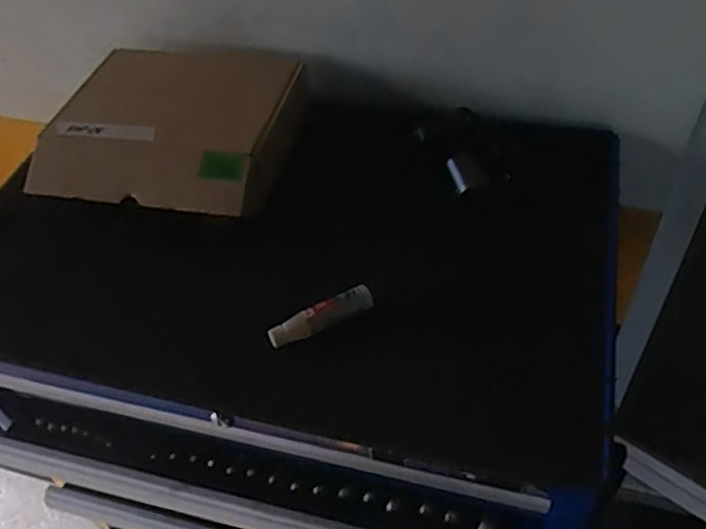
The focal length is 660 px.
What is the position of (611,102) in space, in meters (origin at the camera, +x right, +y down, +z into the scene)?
(0.304, -0.190, 0.773)

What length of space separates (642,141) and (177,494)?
66.0 centimetres

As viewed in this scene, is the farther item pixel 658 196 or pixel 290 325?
pixel 658 196

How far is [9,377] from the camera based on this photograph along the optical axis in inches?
26.90

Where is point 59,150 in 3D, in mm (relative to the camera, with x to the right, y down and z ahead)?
(-321, -125, 719)

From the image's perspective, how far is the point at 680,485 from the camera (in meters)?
1.438

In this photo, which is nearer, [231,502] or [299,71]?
[231,502]

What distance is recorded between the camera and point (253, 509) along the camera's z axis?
65.6 cm

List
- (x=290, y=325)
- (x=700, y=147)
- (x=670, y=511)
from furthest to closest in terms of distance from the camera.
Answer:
(x=670, y=511) > (x=700, y=147) > (x=290, y=325)

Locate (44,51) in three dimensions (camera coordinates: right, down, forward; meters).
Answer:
(-0.426, -0.294, 0.908)

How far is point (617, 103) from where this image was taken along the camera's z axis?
30.28 inches

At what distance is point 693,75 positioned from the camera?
72.0 cm

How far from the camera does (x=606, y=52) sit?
0.746 m

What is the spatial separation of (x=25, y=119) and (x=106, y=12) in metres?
0.351

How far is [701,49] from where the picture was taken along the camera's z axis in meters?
0.699

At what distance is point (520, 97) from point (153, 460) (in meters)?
0.608

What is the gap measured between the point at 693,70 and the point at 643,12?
0.084 metres

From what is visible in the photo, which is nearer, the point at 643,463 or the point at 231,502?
the point at 231,502

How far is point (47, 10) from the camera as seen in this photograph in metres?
0.803

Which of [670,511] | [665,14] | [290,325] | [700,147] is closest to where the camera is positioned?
[290,325]

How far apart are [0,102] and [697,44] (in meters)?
1.024

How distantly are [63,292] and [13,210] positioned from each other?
0.106 meters

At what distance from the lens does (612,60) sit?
2.455 ft
